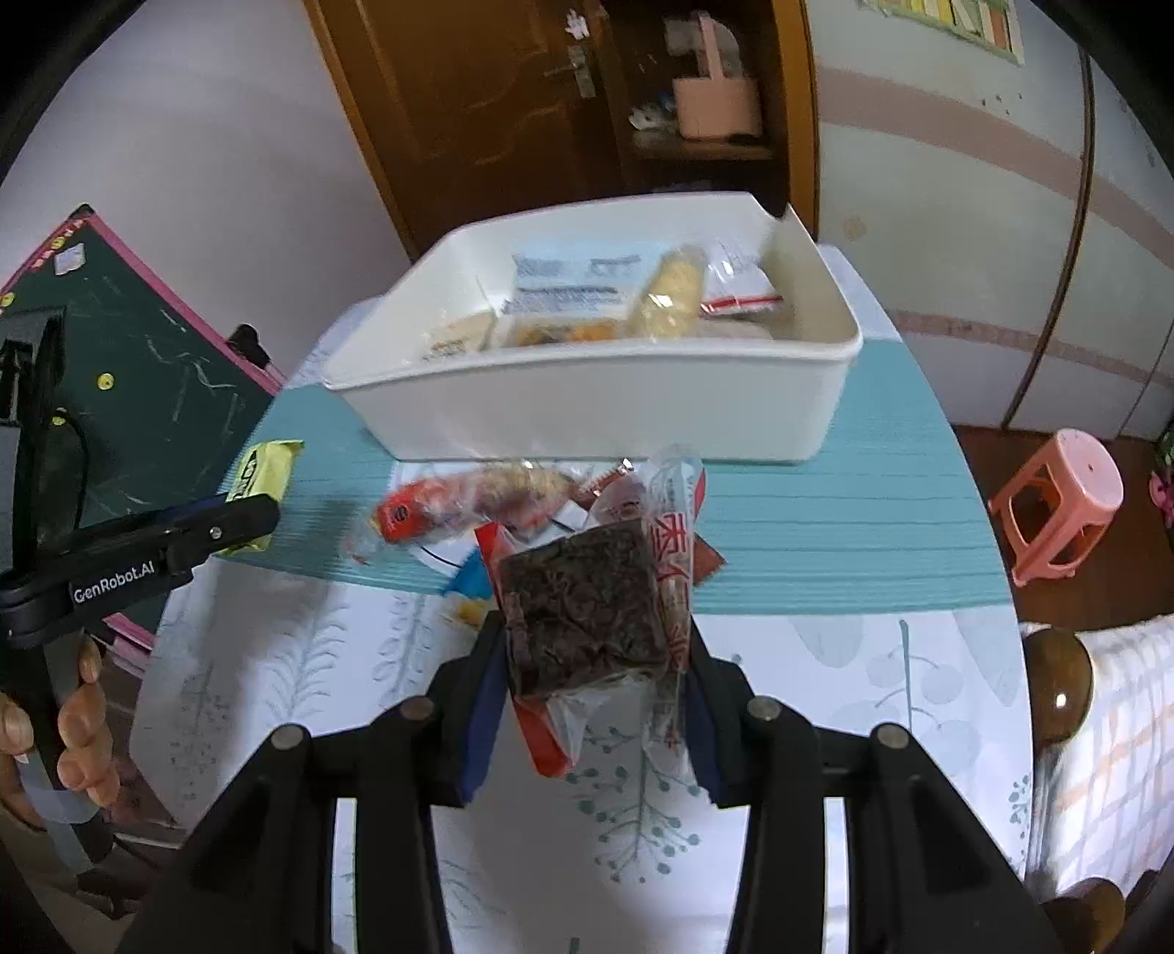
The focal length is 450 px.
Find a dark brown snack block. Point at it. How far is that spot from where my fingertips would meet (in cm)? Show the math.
Where the fingertips would meet: at (592, 628), depth ≈ 12.9 cm
Dark brown snack block: at (580, 597), depth ≈ 10.8 cm
Ahead = object depth - fingertip depth = 10.8 - 12.9 = -2.1 cm
Right of the fingertips ≈ -0.3 cm
Down from the fingertips ≈ -1.4 cm
Total distance = sqrt(ahead^2 + right^2 + down^2) = sqrt((-2.1)^2 + (-0.3)^2 + (-1.4)^2) = 2.5 cm
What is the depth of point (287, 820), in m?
0.04
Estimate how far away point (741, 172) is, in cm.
92.3
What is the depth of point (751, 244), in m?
0.33
